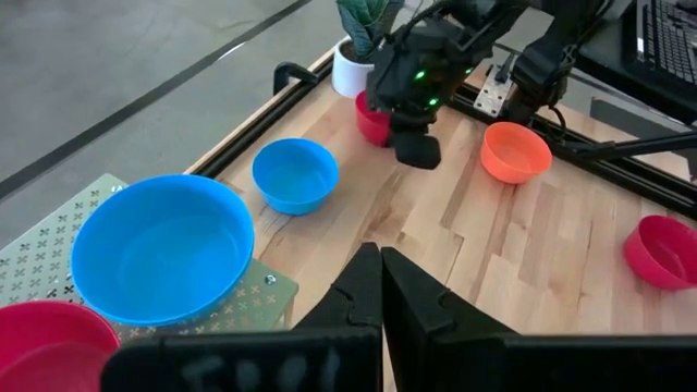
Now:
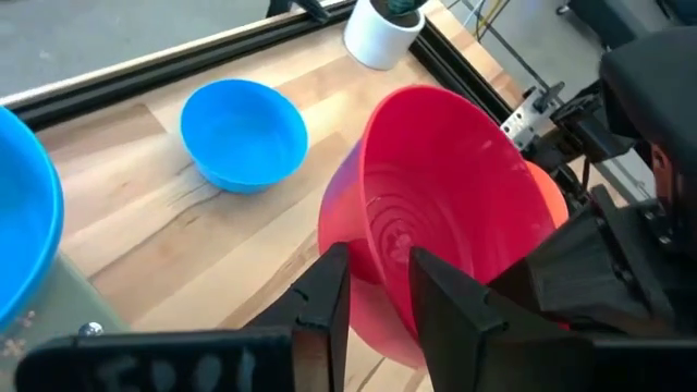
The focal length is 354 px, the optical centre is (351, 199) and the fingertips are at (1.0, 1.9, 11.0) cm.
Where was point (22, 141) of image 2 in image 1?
[214, 188]
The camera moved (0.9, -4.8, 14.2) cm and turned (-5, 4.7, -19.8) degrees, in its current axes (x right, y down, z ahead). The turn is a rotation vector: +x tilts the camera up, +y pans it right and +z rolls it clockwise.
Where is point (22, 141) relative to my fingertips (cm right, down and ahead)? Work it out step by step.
In image 1: (214, 188)
Lens distortion: small
Without the rotation = (214, 188) rotated by (5, -4.7, 19.8) degrees = (196, 103)
Disparity in x = 196 - 22 = 174 px
Pixels from centre = 196 - 351 = -155 px
Depth = (focal length * move right - pixels from centre * move ahead) / disparity = (354 * 0.9 - (-155) * 14.2) / 174 = (318.6 - (-2201)) / 174 = 2519.6 / 174 = 14.5 cm
Right of the camera ≈ -13.7 cm
Down from the camera ≈ -2.4 cm
From the fingertips = (right, down, depth) - fingertips = (-13.7, -2.4, 14.5) - (1.0, 1.9, 11.0) = (-14.7, -4.3, 3.5) cm
Would closing now pinch that exact spot? no
